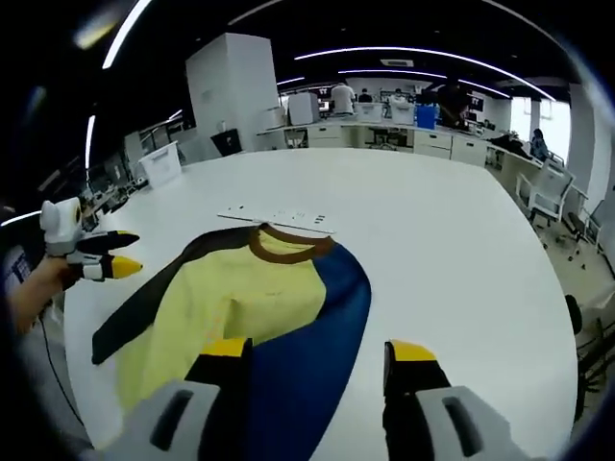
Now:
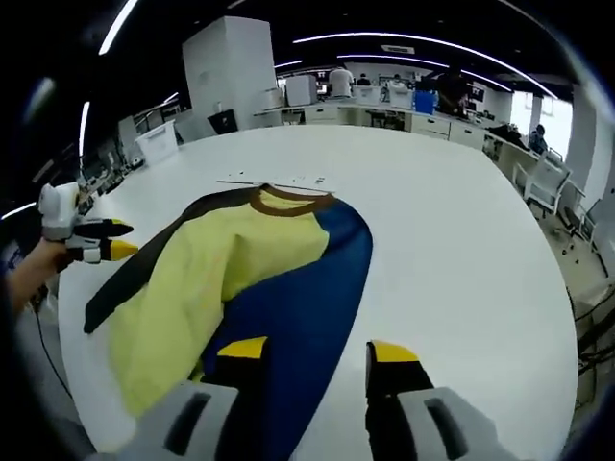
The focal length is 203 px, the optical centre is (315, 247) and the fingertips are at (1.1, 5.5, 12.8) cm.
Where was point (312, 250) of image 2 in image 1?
[309, 307]
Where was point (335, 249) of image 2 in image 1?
[333, 306]
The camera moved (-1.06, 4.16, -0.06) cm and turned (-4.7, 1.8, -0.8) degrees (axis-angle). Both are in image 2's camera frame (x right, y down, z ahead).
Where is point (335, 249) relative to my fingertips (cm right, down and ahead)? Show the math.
Same point in image 1: (333, 306)
Lens distortion: too large to triangulate
Estimated depth ~ 21.1 cm
Right of the camera = (x - centre x) * depth / focal length = (335 - 315) * 21.1 / 203 = 2.1 cm
Down from the camera = (y - centre y) * depth / focal length = (249 - 247) * 21.1 / 203 = 0.2 cm
Offset = (right, down, depth) - fingertips = (2.1, 0.2, 21.1) - (1.1, 5.5, 12.8) = (1.0, -5.3, 8.3) cm
Between the fingers? no
